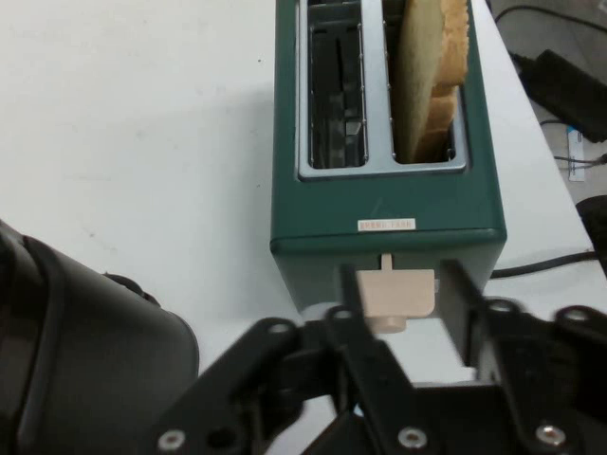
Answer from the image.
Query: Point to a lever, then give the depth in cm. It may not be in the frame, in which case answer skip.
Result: x=394, y=294, 30 cm
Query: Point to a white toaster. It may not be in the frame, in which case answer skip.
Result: skip
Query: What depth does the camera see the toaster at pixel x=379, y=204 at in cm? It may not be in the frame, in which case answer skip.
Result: 31 cm
